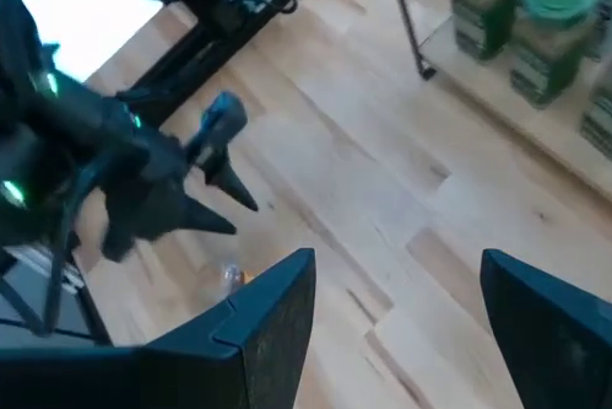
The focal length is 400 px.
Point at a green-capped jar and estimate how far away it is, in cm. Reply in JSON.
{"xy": [556, 19], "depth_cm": 25.8}
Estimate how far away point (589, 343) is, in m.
0.06
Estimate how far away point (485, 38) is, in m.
0.34
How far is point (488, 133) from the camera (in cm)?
40.3
